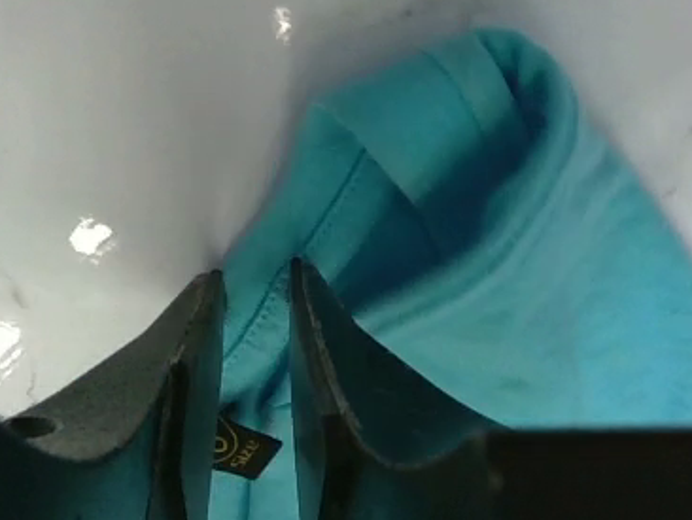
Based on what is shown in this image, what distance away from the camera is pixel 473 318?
0.16 m

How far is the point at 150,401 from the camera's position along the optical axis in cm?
8.2

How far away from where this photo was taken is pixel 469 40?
12.8cm

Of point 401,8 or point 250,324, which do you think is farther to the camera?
point 250,324

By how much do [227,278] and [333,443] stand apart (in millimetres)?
81

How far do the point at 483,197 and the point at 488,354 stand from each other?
0.04 meters

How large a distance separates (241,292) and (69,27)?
62mm

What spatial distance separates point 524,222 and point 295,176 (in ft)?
0.15

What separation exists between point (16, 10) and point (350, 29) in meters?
0.05

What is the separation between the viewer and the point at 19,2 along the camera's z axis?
0.344 ft

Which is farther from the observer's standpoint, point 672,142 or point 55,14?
point 672,142

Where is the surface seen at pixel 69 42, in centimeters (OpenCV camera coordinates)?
(-4.4, -3.4, 11.1)

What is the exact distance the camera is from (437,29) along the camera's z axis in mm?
126

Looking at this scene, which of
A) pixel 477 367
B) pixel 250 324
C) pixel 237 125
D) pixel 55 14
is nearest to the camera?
pixel 55 14

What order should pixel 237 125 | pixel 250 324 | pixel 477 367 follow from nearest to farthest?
pixel 237 125, pixel 250 324, pixel 477 367

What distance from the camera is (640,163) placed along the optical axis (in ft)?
0.52

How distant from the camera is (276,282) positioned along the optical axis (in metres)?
0.15

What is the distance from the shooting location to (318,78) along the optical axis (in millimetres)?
126

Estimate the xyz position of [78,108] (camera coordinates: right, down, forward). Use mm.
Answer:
(-45, -25, 118)

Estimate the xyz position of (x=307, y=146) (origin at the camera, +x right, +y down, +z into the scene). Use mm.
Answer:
(-7, -21, 133)

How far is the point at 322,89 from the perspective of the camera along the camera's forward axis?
12.8 centimetres

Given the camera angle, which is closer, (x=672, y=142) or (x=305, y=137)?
(x=305, y=137)

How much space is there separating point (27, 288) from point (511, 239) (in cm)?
9.5
